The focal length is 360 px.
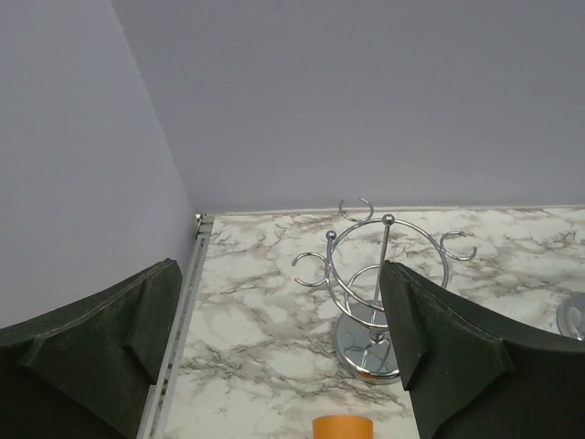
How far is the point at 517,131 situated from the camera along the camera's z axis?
69.5 cm

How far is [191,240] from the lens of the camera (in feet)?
2.75

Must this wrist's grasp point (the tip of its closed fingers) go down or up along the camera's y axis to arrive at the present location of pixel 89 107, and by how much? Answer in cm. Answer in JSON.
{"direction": "up", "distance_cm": 17.7}

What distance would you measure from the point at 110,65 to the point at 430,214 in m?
0.69

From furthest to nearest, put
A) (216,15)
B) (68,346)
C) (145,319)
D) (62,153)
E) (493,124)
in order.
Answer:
(493,124) → (216,15) → (62,153) → (145,319) → (68,346)

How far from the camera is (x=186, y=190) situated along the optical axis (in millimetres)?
829

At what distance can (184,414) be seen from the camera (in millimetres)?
558

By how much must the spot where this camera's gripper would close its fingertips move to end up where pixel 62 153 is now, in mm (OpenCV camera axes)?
(-275, -104, 279)

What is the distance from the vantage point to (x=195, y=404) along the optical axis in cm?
56.8

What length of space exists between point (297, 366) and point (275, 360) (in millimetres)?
39

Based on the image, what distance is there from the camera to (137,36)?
579 mm

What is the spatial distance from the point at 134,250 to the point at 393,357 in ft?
1.51

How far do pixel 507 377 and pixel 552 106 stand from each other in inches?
30.61

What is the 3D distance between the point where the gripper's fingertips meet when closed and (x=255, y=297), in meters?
0.57

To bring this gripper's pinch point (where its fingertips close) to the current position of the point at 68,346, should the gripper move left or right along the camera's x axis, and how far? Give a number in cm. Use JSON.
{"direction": "left", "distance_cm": 4.1}

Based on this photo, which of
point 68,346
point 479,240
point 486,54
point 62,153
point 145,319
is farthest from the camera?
point 479,240

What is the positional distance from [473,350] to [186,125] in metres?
0.71

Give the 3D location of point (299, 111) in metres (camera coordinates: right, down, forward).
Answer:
(0.007, -0.214, 0.679)

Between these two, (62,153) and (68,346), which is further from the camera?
(62,153)

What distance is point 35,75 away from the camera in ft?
1.28

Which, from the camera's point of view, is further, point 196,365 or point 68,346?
point 196,365

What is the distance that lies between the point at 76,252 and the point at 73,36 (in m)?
0.28

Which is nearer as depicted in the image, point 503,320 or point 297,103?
point 503,320

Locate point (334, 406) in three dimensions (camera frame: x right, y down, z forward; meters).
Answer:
(0.060, 0.284, 0.555)

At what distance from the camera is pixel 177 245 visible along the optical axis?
0.77 m

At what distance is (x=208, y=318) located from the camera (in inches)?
26.43

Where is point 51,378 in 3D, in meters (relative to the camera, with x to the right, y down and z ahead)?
(-0.048, 0.030, 0.070)
